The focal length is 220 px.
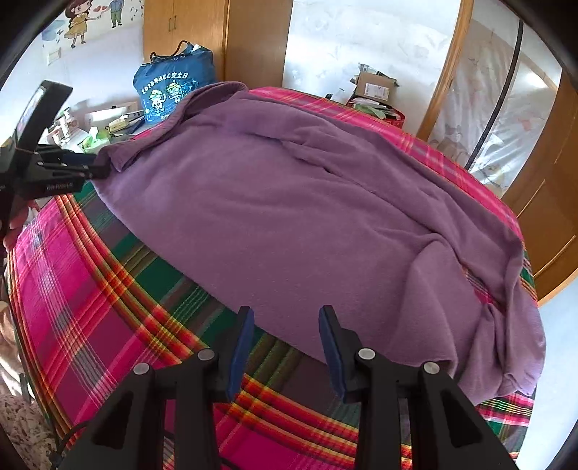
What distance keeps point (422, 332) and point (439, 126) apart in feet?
5.218

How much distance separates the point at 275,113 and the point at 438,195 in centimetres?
24.3

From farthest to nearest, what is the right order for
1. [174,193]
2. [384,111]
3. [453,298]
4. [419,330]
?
[384,111] > [174,193] > [453,298] > [419,330]

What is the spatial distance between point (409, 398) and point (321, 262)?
12.9cm

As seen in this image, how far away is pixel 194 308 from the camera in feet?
0.510

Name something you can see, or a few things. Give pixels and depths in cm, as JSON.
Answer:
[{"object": "cardboard box", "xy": [376, 89], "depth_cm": 86.0}, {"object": "blue bag", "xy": [166, 87], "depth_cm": 50.5}, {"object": "purple sweater", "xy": [289, 217], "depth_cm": 20.2}]

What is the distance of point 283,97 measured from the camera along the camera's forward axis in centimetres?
45.2

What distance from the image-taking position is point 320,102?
463 mm

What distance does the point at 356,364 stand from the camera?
7.6 cm

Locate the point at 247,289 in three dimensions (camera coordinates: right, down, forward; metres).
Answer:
(-0.029, 0.027, 0.162)

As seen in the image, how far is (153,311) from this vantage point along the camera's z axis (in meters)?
0.148

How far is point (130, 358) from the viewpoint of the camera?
0.407 feet

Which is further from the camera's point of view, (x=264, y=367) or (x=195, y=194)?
(x=195, y=194)

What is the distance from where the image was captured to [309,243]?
0.189 metres

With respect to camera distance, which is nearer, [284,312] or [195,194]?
[284,312]

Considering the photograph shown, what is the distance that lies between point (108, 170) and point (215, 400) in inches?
12.13

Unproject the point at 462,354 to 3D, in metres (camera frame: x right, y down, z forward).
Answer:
(0.153, 0.088, 0.133)

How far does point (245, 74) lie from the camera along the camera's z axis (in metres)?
0.904
